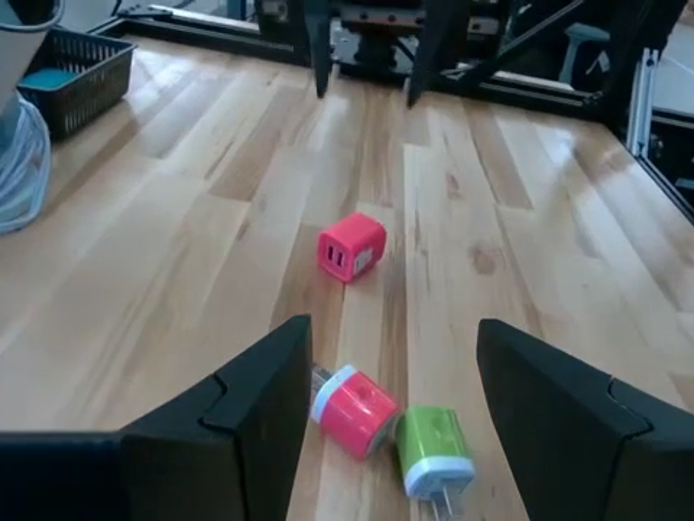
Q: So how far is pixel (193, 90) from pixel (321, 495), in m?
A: It's about 0.50 m.
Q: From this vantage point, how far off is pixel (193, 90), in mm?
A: That's 575 mm.
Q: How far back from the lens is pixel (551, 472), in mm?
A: Maybe 74 mm.
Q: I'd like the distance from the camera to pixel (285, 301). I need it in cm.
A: Roughly 33 cm.
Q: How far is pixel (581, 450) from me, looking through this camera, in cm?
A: It's 7 cm away.
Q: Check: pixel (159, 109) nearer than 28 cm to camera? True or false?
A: False
